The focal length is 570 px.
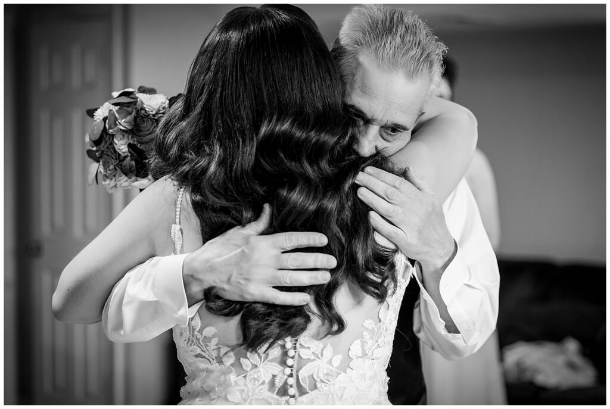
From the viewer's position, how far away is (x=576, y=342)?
3797 millimetres

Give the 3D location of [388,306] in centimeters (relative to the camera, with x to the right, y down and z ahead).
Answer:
(17, 21, 119)

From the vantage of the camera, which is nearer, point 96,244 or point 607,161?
point 96,244

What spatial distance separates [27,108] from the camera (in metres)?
3.57

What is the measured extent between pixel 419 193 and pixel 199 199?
43 centimetres

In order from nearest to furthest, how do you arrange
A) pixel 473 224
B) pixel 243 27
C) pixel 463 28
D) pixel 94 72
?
pixel 243 27 < pixel 473 224 < pixel 94 72 < pixel 463 28

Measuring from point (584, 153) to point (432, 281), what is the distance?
3.99 m

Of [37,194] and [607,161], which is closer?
[607,161]

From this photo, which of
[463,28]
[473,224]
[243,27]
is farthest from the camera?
[463,28]

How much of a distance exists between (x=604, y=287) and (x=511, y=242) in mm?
1153

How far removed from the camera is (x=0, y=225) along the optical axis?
1681 millimetres

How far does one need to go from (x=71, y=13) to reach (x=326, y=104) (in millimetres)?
2926

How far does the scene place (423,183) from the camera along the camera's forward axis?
1.15 meters

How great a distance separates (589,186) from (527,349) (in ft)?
5.53

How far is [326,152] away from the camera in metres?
1.03

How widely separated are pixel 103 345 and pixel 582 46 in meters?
4.16

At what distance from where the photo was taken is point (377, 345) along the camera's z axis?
3.87 ft

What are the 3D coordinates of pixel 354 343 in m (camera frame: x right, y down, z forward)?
(0.10, 0.28, 1.15)

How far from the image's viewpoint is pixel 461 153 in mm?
1246

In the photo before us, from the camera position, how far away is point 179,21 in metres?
3.20

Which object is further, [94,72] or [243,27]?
[94,72]

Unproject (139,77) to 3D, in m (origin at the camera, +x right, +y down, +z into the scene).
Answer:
(-0.92, -0.71, 3.16)

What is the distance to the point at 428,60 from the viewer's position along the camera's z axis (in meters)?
1.12
